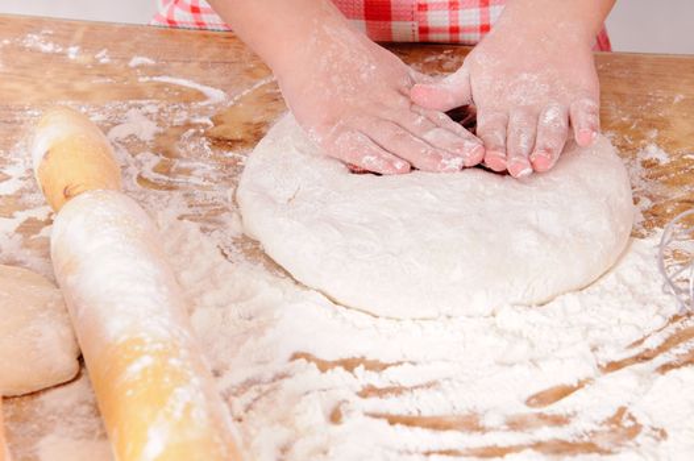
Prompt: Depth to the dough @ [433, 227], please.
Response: Around 93.7cm.

